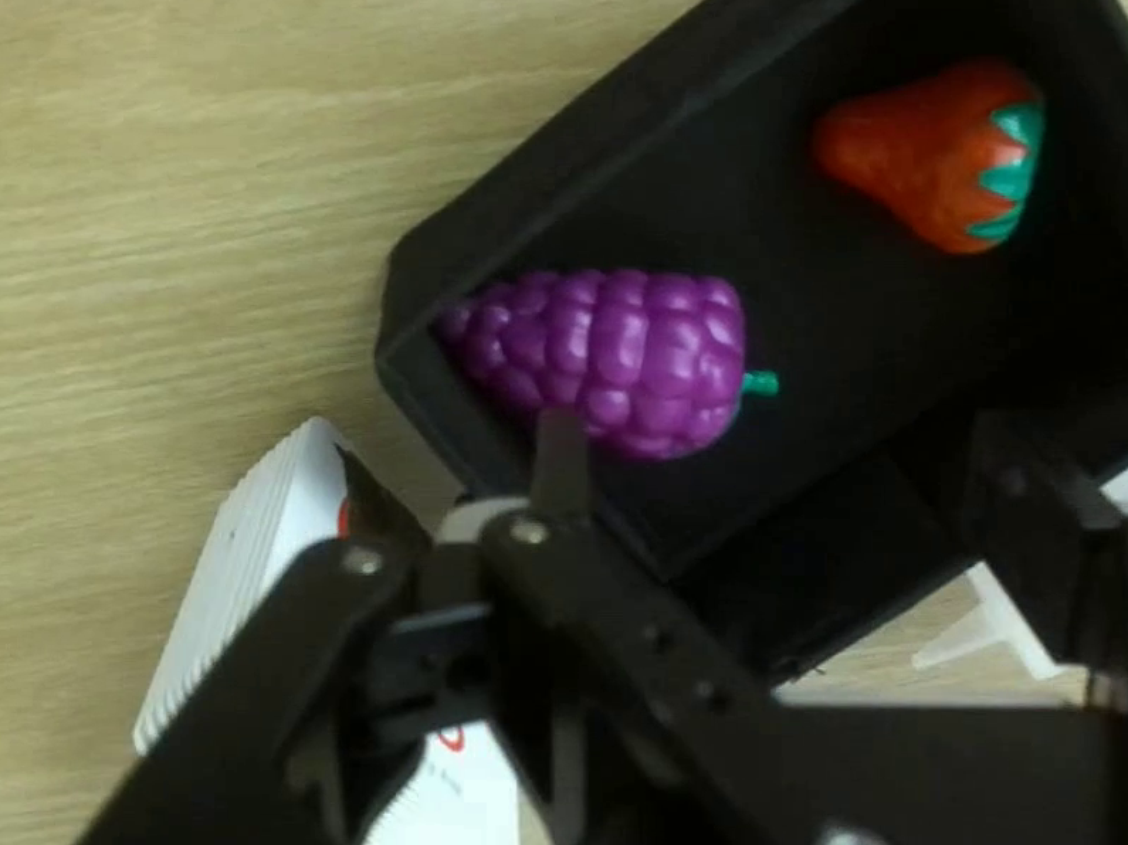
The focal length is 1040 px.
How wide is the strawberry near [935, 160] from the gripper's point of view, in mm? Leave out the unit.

42

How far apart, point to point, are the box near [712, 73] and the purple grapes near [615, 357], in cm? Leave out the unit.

7.0

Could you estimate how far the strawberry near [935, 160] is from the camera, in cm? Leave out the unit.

23.6

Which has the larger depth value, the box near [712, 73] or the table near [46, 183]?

table

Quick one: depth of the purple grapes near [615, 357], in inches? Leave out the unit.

9.6

